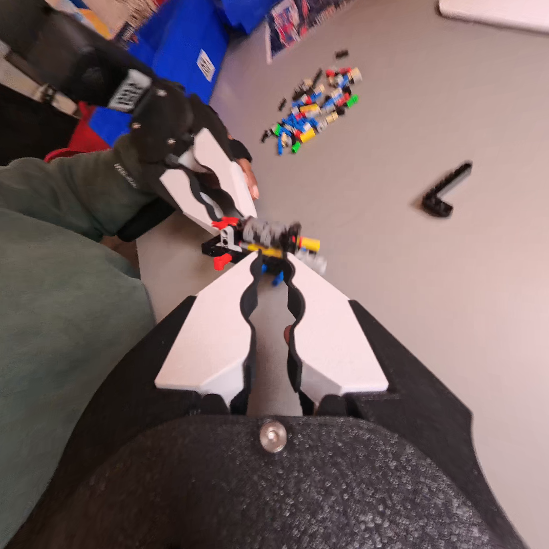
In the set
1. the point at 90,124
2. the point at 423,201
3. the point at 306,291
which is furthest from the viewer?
the point at 90,124

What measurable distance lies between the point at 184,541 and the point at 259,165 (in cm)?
32.4

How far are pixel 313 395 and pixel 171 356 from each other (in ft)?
0.151

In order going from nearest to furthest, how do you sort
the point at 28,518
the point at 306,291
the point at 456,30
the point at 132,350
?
the point at 28,518 < the point at 132,350 < the point at 306,291 < the point at 456,30

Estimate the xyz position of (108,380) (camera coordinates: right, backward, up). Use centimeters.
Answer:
(-4.6, -6.4, -2.9)

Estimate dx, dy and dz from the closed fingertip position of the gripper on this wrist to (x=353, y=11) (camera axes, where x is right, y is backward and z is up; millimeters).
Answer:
(107, -158, 341)

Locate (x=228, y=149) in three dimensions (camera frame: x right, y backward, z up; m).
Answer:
(-0.042, -0.211, 0.114)

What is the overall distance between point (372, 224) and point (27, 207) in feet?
1.393

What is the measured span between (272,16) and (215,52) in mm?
123

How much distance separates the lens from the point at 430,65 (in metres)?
0.221

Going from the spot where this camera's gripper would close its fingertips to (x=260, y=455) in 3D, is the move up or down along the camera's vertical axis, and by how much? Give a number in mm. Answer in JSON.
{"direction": "down", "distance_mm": 51}

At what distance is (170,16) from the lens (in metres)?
0.482

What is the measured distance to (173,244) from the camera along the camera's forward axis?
1.119 ft

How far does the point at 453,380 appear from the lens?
13.8 centimetres

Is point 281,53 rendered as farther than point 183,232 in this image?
Yes

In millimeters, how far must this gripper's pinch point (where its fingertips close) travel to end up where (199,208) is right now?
117

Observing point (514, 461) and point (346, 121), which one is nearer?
point (514, 461)

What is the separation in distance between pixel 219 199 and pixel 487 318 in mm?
307

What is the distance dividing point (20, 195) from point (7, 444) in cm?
30.1

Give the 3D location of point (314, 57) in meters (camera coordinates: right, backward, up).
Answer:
(0.056, -0.321, 0.301)

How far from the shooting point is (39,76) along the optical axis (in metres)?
0.144

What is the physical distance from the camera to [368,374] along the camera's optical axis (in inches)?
2.59

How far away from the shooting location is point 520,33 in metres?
0.188

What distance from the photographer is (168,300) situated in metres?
0.302

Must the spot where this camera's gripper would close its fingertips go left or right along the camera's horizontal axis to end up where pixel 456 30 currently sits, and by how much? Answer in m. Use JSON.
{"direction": "right", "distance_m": 0.173}

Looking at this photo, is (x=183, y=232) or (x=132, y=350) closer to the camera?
(x=132, y=350)

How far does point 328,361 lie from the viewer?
0.229 ft
